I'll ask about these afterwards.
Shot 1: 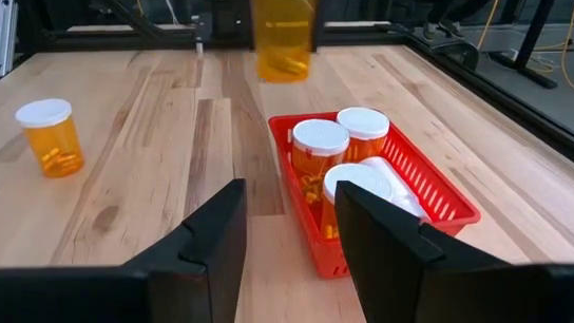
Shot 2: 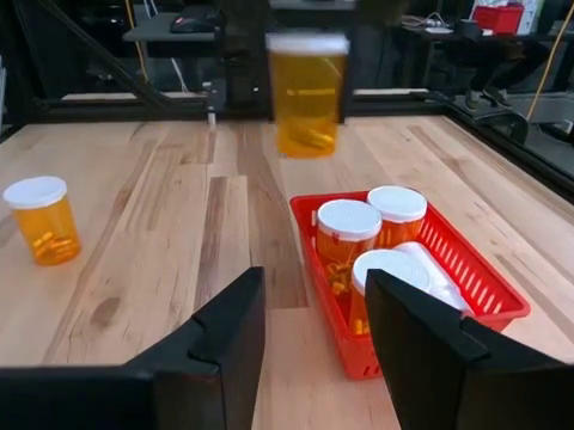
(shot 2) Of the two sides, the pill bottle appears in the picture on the left.
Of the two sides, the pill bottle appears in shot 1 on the left.
